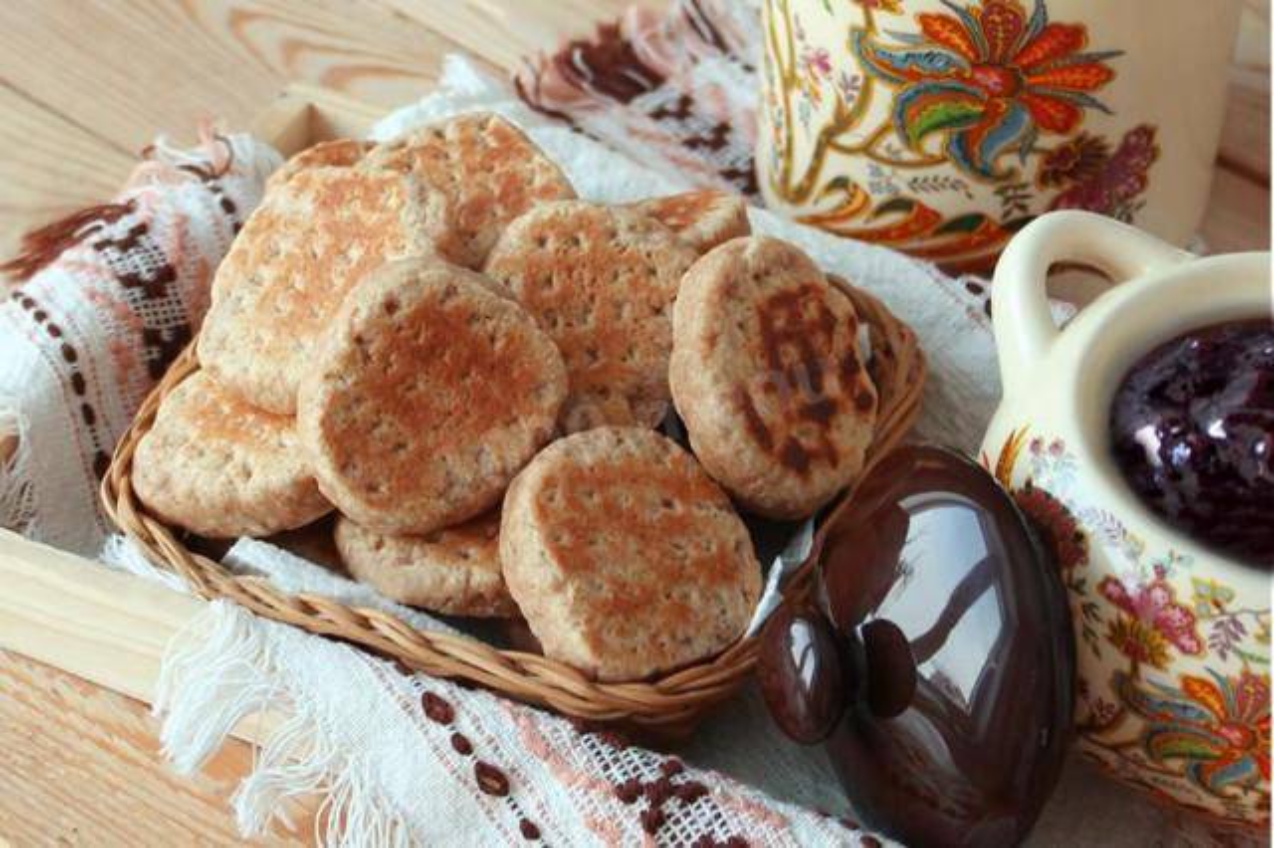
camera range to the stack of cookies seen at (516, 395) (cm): 66.2
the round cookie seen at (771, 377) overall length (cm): 7.2
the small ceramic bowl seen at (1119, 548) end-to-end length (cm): 13.9
